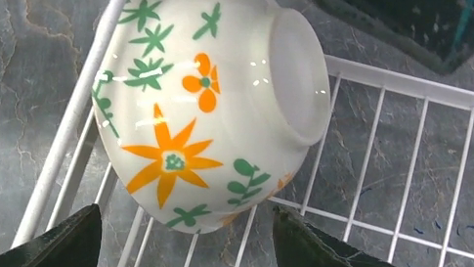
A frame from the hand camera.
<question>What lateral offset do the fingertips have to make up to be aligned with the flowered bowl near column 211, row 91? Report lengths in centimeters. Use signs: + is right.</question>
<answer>0.9</answer>
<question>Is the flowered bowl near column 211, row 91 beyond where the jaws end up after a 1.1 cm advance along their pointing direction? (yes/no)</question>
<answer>Yes.</answer>
